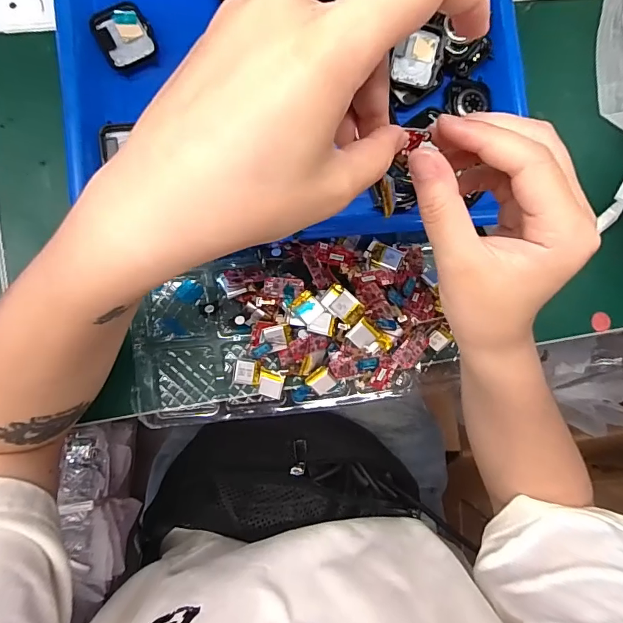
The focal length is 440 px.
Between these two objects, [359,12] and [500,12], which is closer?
[359,12]

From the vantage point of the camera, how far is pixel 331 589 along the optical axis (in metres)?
0.288

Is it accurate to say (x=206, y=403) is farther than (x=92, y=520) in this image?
No

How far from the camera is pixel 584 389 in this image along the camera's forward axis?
2.880 feet

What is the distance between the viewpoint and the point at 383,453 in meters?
0.489

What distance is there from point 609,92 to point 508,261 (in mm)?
290

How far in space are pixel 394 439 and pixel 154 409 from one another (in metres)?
0.289

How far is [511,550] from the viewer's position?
29.6cm

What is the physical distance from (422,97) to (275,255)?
166mm

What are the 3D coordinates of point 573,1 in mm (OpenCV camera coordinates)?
(228, -269, 384)

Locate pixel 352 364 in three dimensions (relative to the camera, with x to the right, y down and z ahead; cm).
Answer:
(3.0, 3.9, 32.9)

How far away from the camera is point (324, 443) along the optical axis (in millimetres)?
436

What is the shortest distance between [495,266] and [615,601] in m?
0.208

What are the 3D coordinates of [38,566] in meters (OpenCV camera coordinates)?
(-0.139, 0.130, 0.226)

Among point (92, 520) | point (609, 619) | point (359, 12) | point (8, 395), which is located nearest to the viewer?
point (359, 12)

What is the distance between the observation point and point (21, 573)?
0.214 m

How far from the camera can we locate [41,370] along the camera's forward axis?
199mm

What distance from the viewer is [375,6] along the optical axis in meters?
0.125

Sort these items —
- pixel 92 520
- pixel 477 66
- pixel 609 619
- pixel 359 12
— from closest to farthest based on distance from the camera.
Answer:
pixel 359 12, pixel 609 619, pixel 477 66, pixel 92 520

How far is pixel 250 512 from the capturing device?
388 millimetres

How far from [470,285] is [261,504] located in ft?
0.929
